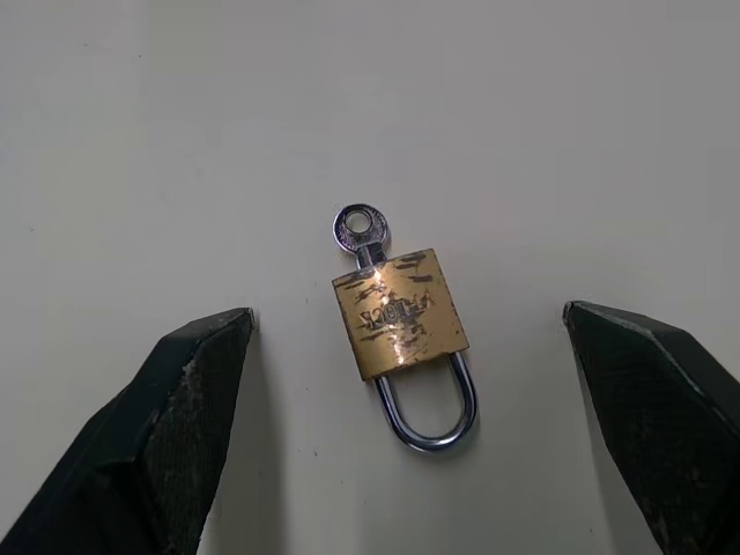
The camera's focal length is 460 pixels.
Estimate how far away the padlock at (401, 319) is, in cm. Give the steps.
Real span ≈ 5.7 cm
Endpoints: (366, 205), (442, 450)
Span in pixels = √((442 − 366)² + (450 − 205)²) = 257 px
Distance = focal length × real span / span in pixels = 460 × 5.7 / 257 = 10.2 cm
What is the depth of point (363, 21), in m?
0.130
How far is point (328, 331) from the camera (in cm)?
10.4
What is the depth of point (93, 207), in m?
0.115
